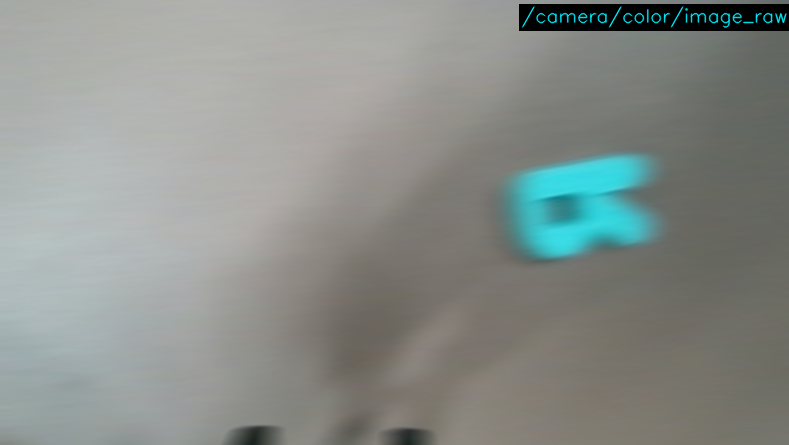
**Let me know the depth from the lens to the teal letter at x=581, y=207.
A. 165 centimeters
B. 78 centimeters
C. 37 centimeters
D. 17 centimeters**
D

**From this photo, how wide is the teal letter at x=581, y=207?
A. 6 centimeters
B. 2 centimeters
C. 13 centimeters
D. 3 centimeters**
D

